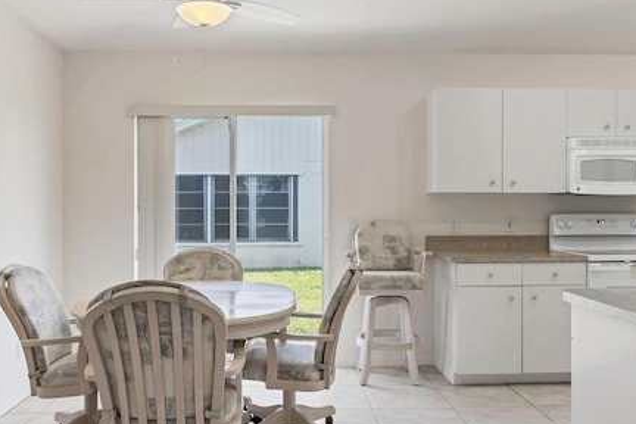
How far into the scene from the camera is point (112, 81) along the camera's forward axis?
13.4 feet

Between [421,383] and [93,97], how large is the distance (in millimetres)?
3206

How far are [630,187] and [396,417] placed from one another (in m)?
2.36

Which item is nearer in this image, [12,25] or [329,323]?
[329,323]

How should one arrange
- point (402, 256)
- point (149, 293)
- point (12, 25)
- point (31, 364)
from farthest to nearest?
point (402, 256) > point (12, 25) > point (31, 364) > point (149, 293)

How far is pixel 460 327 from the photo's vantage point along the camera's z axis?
146 inches

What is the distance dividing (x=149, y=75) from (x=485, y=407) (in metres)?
3.31

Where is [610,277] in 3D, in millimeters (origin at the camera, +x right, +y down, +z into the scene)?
(1978, 443, 3727)

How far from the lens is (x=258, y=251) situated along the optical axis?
4340 millimetres

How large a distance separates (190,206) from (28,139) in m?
1.24

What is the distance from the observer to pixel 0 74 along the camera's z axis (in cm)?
312

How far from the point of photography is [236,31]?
3.63 m

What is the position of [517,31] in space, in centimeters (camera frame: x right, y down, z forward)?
(136, -123, 370)

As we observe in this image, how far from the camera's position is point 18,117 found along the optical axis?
3.34 metres

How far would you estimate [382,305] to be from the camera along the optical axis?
375 cm

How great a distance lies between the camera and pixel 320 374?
8.39ft

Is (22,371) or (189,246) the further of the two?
(189,246)

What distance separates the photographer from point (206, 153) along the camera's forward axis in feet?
13.8

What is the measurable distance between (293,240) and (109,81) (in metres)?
1.89

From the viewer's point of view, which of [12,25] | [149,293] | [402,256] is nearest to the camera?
[149,293]

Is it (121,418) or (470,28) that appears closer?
(121,418)

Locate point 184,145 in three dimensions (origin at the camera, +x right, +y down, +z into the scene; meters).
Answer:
(-1.05, -0.53, 4.19)

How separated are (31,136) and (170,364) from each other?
2.40 meters
